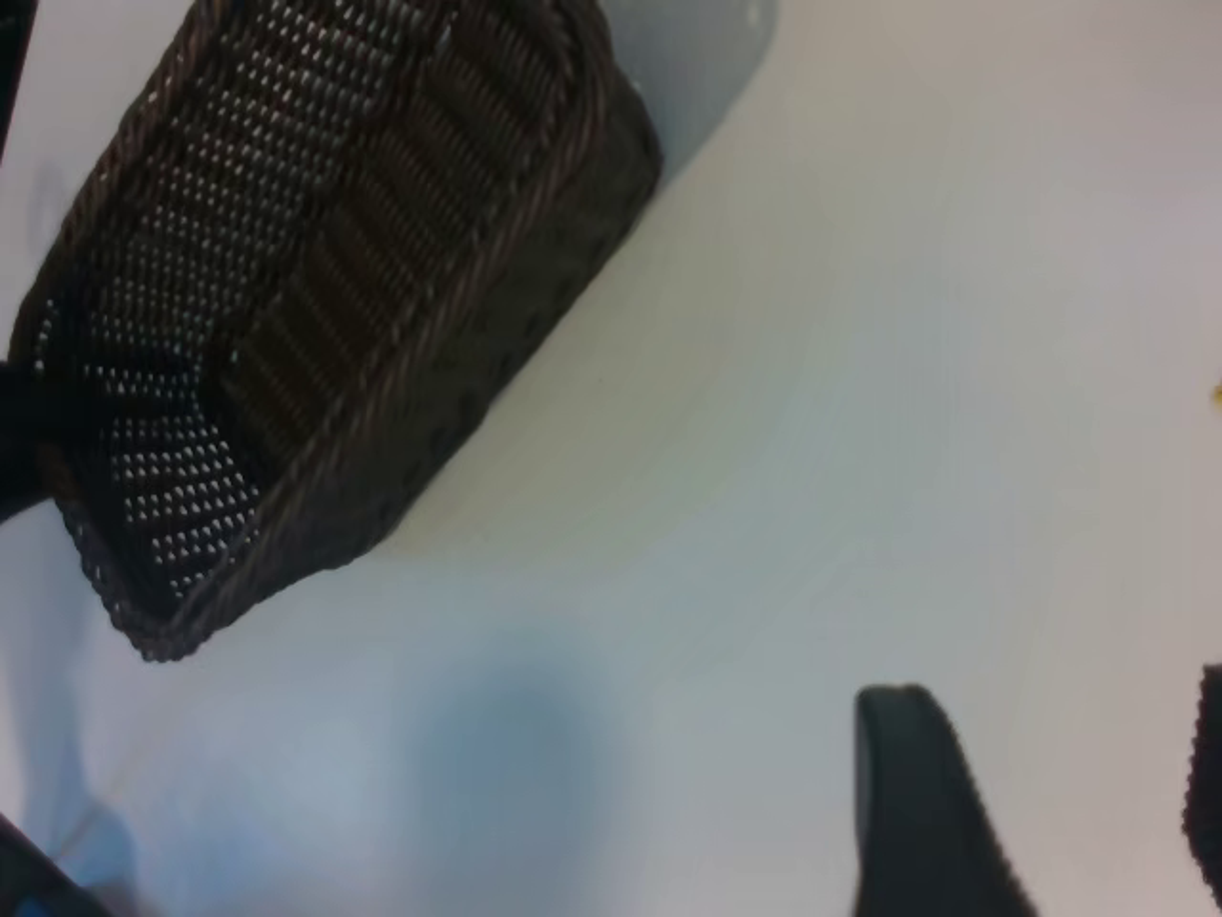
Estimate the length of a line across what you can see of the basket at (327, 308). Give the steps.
Actual span ≈ 19.5 cm
Edges: (119, 132), (483, 418)
Span in pixels = √((483 − 119)² + (418 − 132)²) = 463 px
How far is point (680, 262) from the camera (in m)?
0.397
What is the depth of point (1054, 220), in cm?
32.1
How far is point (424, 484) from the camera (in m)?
0.429
